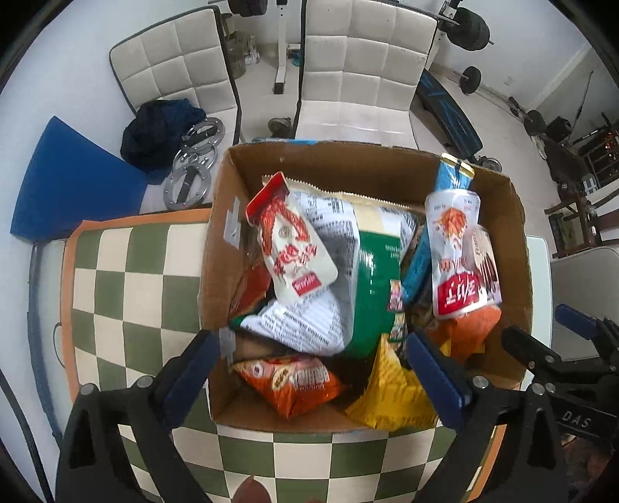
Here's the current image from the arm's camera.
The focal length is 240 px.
the orange bag at (294,383) depth (from camera)	17.6 cm
est. distance the orange bag at (294,383) to the large green bag at (368,279)	10.3 cm
the red-and-white pouch at (290,248) observed depth	19.5 cm
